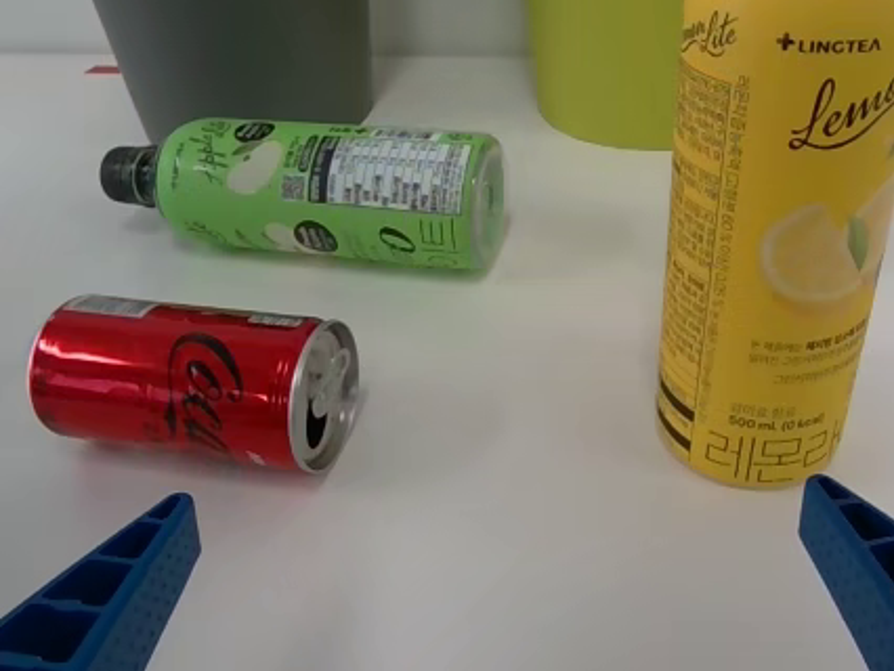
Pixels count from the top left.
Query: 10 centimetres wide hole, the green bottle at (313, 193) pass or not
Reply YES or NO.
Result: YES
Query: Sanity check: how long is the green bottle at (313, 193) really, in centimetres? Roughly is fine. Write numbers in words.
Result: twenty-one centimetres
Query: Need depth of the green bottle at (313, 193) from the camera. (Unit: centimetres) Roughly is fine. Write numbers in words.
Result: thirty-seven centimetres
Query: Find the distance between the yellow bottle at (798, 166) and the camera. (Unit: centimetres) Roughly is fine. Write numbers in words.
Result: twenty-one centimetres
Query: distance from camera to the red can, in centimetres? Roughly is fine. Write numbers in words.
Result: twenty-seven centimetres
